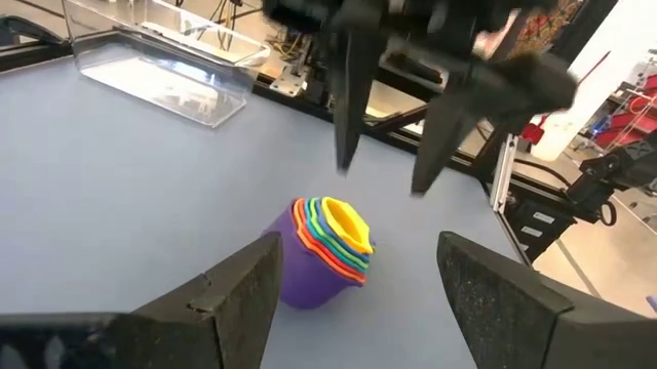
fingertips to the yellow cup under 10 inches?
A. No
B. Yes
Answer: B. Yes
